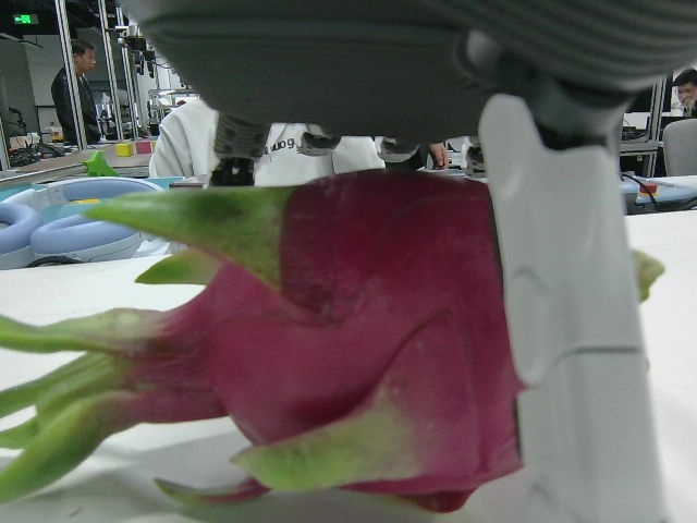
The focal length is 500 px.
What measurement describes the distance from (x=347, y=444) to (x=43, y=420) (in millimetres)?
98

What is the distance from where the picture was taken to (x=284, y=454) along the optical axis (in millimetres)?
117

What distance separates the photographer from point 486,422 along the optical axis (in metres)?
0.113

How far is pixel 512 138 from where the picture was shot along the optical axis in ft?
0.230

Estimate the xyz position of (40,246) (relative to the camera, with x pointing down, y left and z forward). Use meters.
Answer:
(-0.011, 0.275, 0.446)

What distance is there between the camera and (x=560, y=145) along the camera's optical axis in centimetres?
6.8

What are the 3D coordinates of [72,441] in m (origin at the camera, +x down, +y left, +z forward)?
(0.050, 0.077, 0.138)

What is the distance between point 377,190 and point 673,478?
151 millimetres

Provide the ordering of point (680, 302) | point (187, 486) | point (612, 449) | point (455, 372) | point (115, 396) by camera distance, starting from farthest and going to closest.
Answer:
1. point (680, 302)
2. point (187, 486)
3. point (115, 396)
4. point (455, 372)
5. point (612, 449)

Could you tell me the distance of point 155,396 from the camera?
13.8 cm

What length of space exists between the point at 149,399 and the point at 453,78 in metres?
0.114

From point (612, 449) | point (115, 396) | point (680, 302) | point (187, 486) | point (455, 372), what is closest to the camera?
point (612, 449)

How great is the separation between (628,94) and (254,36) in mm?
54

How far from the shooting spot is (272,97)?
0.094m

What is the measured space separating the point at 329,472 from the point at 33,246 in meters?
0.441

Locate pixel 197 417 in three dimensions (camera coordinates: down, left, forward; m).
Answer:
(0.043, 0.041, 0.137)

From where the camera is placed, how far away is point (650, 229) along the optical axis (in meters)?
0.500

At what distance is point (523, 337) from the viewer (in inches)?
2.81

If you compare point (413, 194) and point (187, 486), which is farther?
point (187, 486)

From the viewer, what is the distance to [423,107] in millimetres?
95

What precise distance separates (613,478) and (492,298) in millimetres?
49

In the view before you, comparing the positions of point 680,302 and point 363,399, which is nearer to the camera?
point 363,399

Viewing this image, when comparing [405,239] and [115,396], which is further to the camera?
[115,396]
